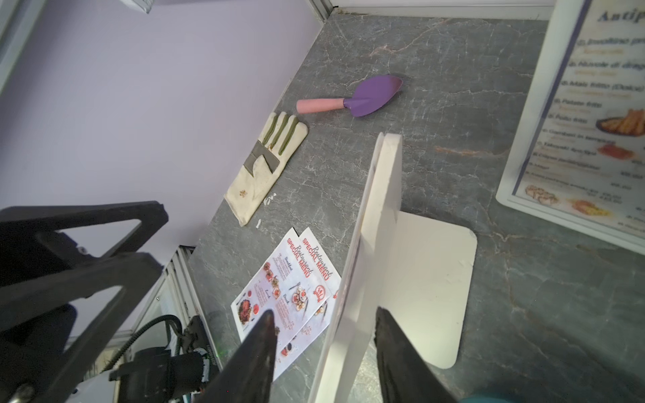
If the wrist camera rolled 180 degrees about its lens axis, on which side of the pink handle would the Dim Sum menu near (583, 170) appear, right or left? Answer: left
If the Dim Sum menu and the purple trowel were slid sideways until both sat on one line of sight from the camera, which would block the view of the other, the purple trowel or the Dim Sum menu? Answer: the Dim Sum menu
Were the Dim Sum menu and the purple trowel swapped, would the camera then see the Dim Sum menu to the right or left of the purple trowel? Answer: left
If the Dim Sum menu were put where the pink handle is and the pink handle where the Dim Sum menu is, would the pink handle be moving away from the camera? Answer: no
